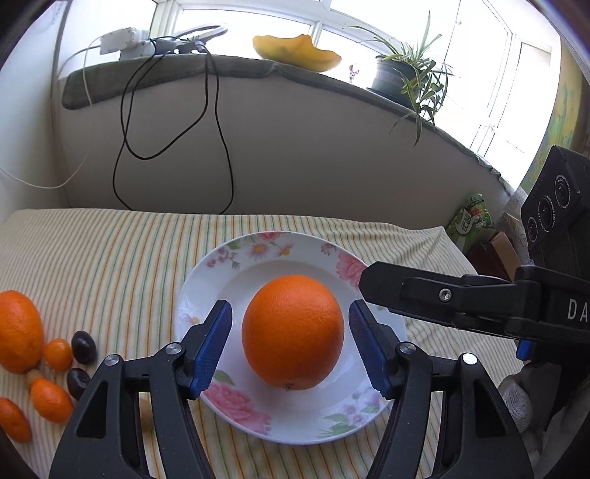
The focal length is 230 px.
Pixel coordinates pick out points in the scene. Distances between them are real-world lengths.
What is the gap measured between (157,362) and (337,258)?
18.0cm

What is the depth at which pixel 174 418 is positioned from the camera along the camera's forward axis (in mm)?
42

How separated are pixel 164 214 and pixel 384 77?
0.53 m

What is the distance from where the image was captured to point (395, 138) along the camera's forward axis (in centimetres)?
43.1

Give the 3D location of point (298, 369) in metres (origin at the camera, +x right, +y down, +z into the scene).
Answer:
(0.004, 0.064, 0.105)

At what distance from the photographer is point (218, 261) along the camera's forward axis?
17.7 centimetres

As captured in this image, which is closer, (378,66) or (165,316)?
(165,316)

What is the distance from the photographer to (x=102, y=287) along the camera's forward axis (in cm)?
15.0

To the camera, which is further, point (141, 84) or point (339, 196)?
point (339, 196)

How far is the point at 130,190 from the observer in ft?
1.23

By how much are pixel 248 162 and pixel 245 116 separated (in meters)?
0.09

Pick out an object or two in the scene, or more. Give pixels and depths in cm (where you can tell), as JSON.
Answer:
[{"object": "potted plant", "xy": [402, 77]}, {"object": "large orange", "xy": [293, 334], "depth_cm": 10.8}, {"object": "white flowered plate", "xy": [236, 251], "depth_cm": 19.0}]

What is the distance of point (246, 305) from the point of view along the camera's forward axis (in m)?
0.18

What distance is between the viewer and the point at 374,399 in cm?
12.0

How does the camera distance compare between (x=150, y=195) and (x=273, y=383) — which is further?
(x=150, y=195)

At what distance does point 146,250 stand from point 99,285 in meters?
0.06

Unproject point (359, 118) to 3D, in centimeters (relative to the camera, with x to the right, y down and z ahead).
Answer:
(13.7, -25.4, 38.7)

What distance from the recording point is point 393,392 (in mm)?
60
